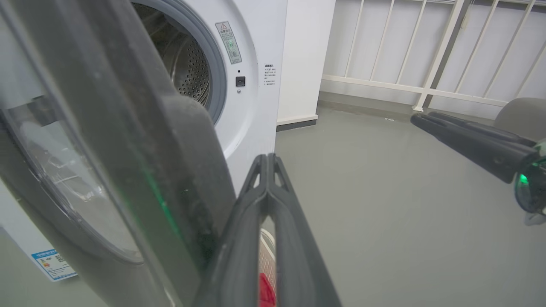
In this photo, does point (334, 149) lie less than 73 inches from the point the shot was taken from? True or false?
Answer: True.
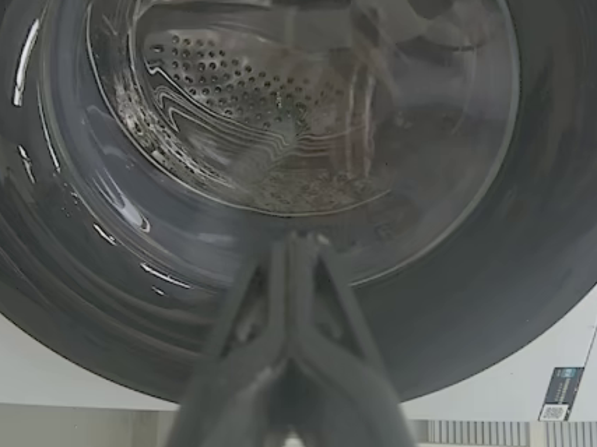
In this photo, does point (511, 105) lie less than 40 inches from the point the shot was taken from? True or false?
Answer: True.
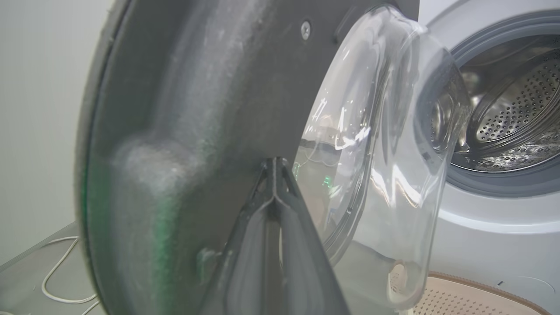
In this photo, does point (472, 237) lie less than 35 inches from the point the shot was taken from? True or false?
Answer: True.
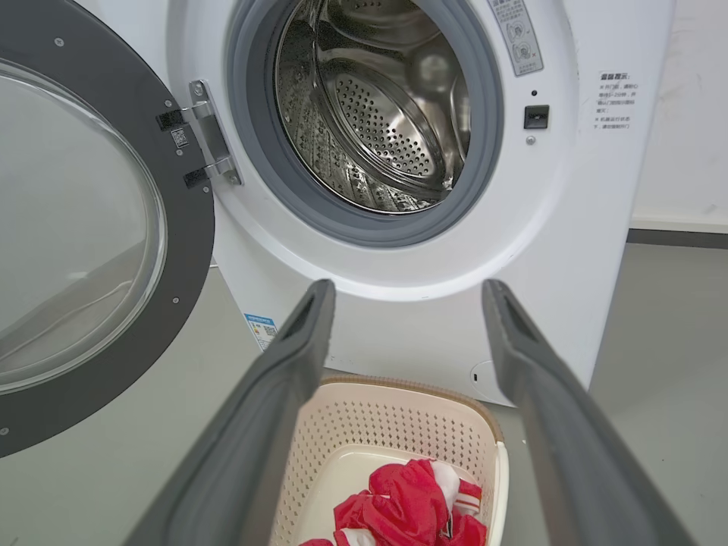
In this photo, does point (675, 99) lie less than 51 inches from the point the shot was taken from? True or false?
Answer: True.
